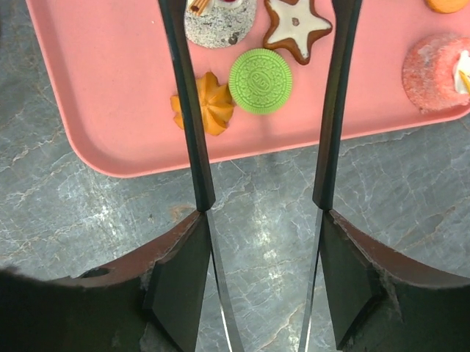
> Which horizontal way, in image terms, does the orange cookie at (211, 111) need to be moved to align with the gripper? Format: JSON
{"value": "right"}
> hand left of the star cookie at (299, 22)? Format: JSON
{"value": true}
> Please determine whether the pink pastry at (443, 72) exceeds 30 centimetres in straight-line distance from the gripper's fingertips. Format: JSON
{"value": false}
> In the picture, would the green cookie at (260, 71) be moved right or left to get to the pink pastry at (443, 72)? Format: JSON
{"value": "right"}
